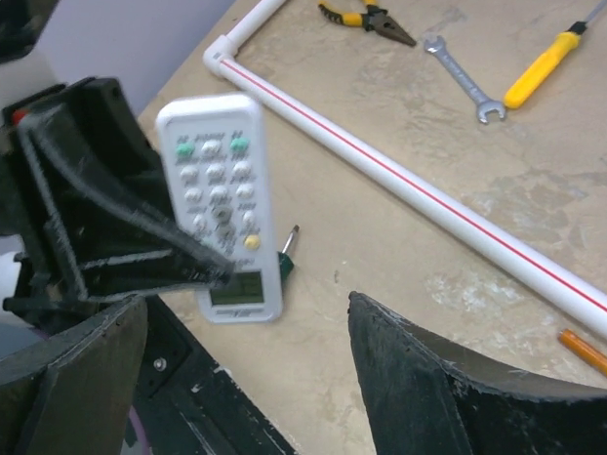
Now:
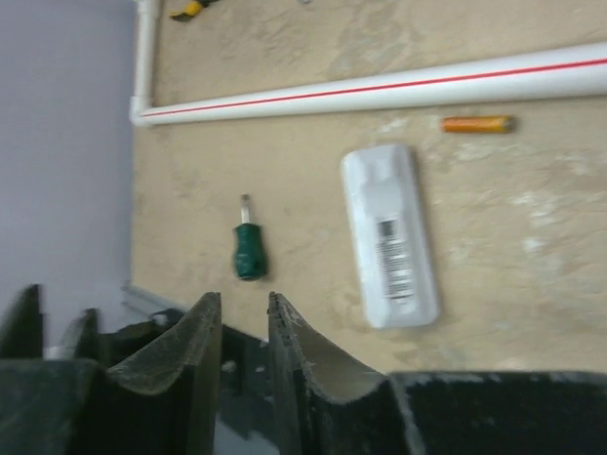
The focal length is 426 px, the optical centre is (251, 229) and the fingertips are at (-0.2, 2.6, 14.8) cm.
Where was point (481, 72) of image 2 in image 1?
out of view
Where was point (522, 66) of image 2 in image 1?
out of view
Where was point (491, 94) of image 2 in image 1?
out of view
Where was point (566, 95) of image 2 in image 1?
out of view
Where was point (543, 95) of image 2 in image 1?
out of view
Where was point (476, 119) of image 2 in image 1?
[598, 353]
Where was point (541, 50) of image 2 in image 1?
out of view
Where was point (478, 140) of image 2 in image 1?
[583, 368]
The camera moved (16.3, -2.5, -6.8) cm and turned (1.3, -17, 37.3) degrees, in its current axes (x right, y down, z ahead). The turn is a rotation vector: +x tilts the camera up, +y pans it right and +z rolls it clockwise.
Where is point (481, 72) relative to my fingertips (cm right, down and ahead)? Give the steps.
In image 1: out of view, so can't triangulate
Estimated depth ≈ 24.8 cm
Right of the camera ≈ 13.6 cm
Down from the camera ≈ -9.2 cm
Offset = (right, down, depth) − fingertips = (13.6, -9.2, 24.8) − (-0.2, 2.6, 14.8) = (13.8, -11.8, 10.0) cm
Between the fingers? no
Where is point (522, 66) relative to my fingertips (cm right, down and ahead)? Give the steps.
In image 1: out of view, so can't triangulate
Estimated depth ≈ 22.9 cm
Right of the camera ≈ 14.8 cm
Down from the camera ≈ -8.9 cm
Offset = (right, down, depth) − fingertips = (14.8, -8.9, 22.9) − (-0.2, 2.6, 14.8) = (15.0, -11.5, 8.1) cm
Between the fingers? no
